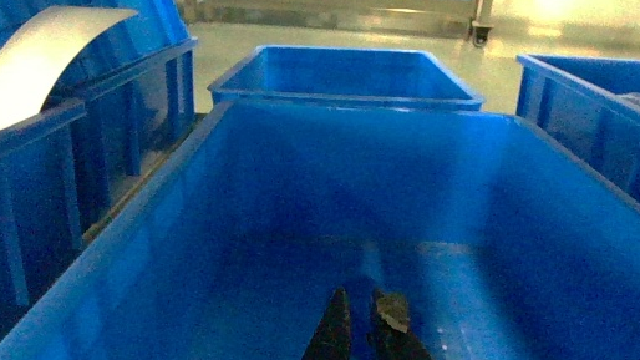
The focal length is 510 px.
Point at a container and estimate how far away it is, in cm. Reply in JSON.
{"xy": [294, 74], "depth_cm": 97.3}
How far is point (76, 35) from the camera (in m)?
0.487
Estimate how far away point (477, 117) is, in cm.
52.5
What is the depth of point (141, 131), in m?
0.725
